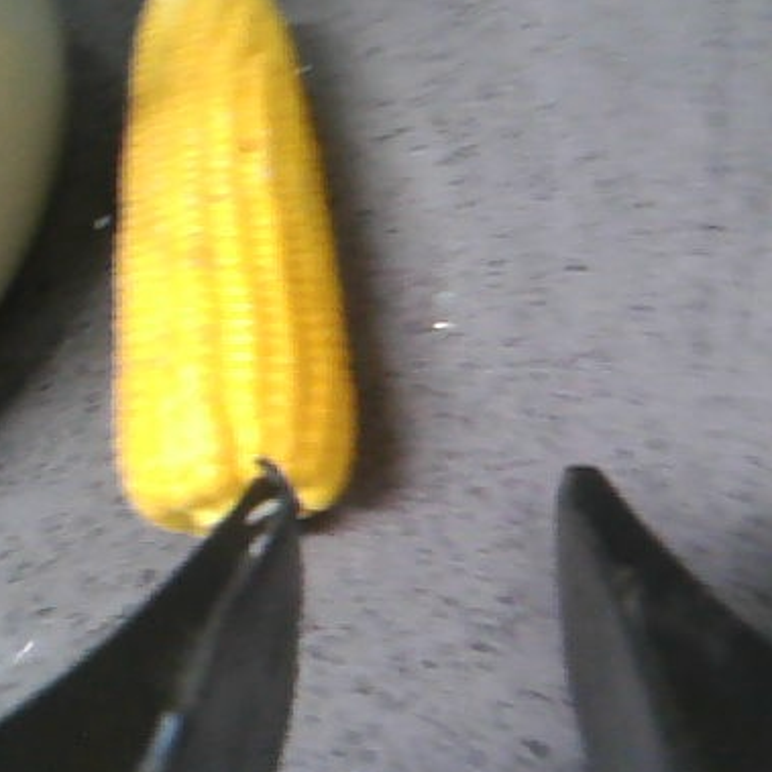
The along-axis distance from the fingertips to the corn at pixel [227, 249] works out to 4.3 in.
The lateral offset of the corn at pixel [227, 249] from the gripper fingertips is 1.7 in left.
